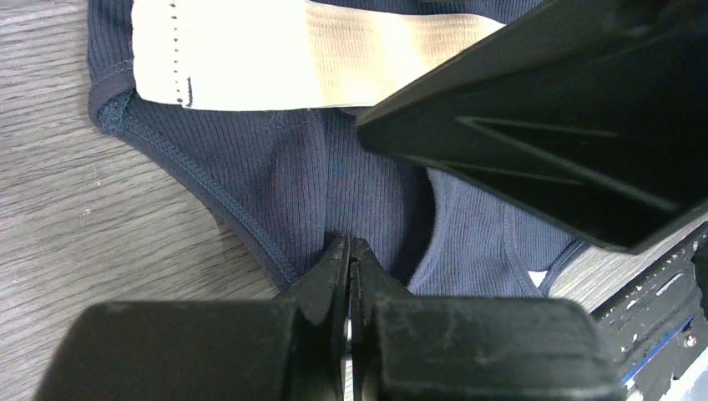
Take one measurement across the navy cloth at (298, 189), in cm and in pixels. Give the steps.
Actual size ≈ 6.4 cm
Opposite edges: (258, 261), (344, 110)
Size in pixels = √((344 - 258)² + (261 - 110)²) = 174 px
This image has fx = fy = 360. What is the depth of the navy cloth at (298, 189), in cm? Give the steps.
Depth = focal length × actual size / size in pixels = 360 × 6.4 / 174 = 13.2 cm
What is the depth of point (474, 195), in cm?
16.9
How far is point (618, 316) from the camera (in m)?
0.256
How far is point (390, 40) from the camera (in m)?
0.140
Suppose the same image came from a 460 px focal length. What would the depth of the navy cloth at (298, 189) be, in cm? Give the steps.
Depth = focal length × actual size / size in pixels = 460 × 6.4 / 174 = 16.9 cm
